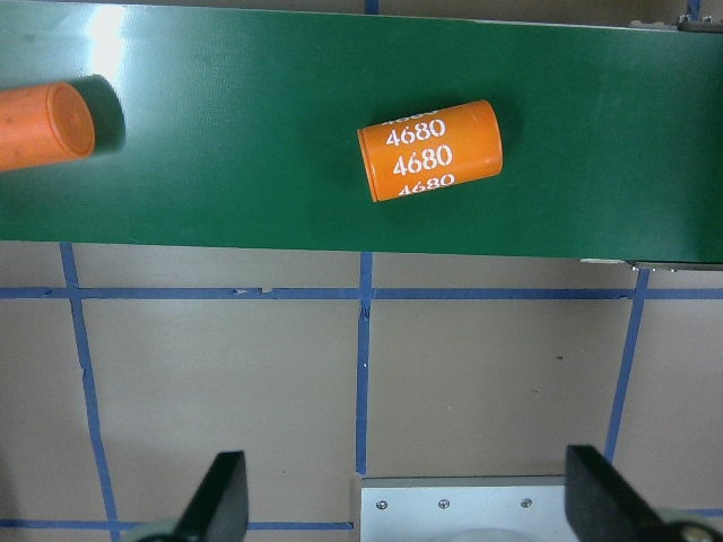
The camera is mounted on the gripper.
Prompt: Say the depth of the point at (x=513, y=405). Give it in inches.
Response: The depth is 19.1 in.

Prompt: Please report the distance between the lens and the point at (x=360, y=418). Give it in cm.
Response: It's 48.6 cm away.

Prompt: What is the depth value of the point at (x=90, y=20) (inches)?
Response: Depth: 12.5 in.

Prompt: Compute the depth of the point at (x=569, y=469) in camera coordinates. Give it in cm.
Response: 14.1 cm from the camera.

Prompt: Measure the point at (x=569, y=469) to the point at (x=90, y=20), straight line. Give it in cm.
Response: That's roughly 34.9 cm.

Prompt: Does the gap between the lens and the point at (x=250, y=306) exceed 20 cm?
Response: Yep.

